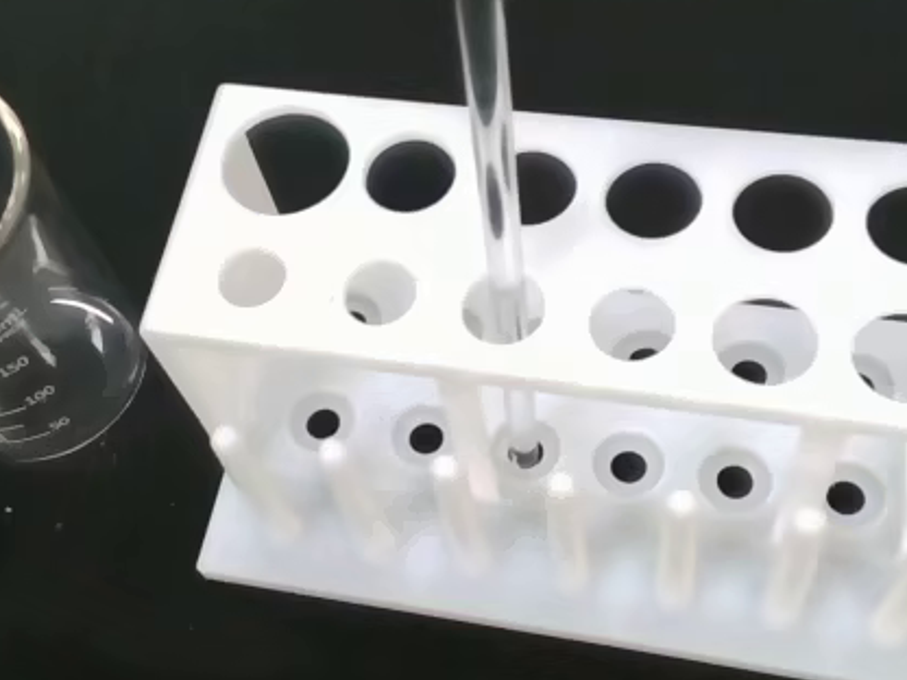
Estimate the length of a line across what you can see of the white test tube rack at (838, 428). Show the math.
Actual size ≈ 13.1 cm
Edges: (617, 644), (666, 128)
Apparent size = √((666 − 617)² + (644 − 128)²) = 518 px
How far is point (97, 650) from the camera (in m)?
0.36
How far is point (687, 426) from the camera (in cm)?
36.3
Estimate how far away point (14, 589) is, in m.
0.37
